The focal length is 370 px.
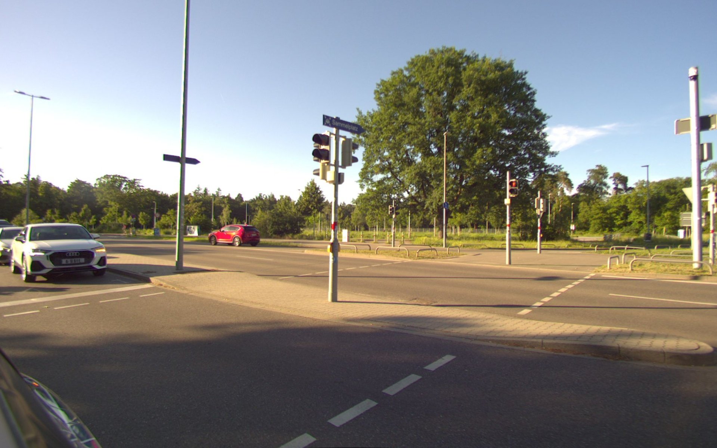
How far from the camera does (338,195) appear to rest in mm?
7166

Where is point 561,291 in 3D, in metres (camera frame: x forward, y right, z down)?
(8.05, 4.51, 1.45)

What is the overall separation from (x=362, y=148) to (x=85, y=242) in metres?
35.7

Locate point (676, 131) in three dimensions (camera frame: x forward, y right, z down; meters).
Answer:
(11.68, 10.15, -2.78)

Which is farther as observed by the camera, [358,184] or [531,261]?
[358,184]

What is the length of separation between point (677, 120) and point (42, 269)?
61.7 feet

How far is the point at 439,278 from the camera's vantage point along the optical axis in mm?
10352

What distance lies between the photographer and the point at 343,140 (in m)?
7.25

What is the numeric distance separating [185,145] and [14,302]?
234 inches

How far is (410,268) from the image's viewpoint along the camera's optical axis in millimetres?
13035

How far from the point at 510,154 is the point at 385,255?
2395cm

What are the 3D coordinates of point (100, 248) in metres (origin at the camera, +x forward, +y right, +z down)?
(10.80, -7.33, 0.72)

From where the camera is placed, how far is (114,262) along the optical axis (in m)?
13.9

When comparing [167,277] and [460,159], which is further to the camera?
[460,159]

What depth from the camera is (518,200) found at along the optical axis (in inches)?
1405

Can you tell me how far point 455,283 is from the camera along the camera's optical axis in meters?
9.29

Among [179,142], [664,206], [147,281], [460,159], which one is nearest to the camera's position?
[147,281]

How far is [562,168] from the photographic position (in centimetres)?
3698

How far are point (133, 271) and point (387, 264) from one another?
27.9ft

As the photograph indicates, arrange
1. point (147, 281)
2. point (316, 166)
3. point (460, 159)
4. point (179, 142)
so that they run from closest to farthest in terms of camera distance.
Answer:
1. point (316, 166)
2. point (147, 281)
3. point (179, 142)
4. point (460, 159)

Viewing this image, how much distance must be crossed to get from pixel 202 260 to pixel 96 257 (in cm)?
616

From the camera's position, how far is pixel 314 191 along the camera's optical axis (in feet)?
137

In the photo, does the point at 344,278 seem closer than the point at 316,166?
No
